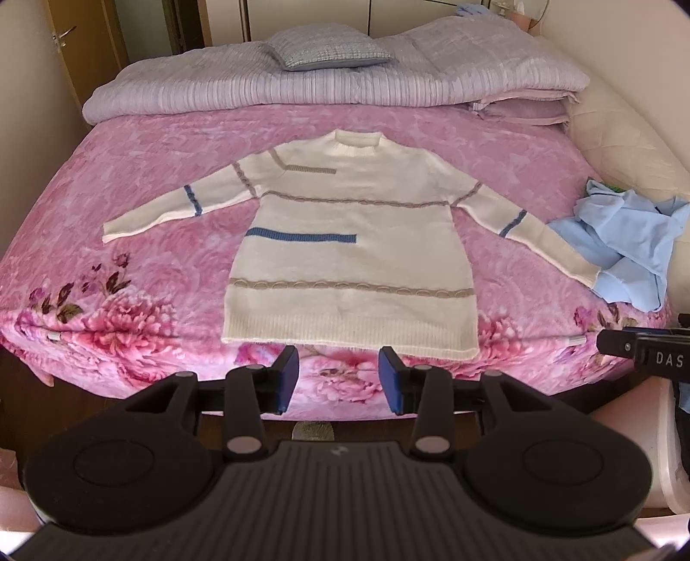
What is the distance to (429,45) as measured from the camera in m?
1.082

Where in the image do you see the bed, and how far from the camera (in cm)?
[86,181], 75.7 cm

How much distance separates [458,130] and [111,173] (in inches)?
43.79

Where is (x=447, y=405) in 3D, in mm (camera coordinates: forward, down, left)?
(76, 35, -29)

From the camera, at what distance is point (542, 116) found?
95.4 cm

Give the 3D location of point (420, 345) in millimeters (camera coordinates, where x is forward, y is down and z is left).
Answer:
(508, 116, -135)

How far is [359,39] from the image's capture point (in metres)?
0.946

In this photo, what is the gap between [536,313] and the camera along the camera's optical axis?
0.540 metres

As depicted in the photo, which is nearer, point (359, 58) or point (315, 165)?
point (315, 165)

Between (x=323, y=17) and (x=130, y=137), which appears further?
(x=323, y=17)

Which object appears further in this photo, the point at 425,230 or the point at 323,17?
the point at 323,17

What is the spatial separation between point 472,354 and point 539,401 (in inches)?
18.05

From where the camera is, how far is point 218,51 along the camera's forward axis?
1.123m

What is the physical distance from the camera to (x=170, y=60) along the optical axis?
1088 millimetres

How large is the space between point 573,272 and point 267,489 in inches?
30.18

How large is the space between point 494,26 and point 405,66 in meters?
0.552

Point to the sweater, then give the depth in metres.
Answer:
(349, 255), 0.602 metres

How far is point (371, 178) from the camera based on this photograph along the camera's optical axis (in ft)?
2.487

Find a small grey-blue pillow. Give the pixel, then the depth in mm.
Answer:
(328, 52), 905 mm

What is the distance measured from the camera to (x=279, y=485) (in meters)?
0.049

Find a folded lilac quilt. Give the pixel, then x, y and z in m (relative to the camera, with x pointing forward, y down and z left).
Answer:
[337, 82], at (0.906, -0.621, 0.004)
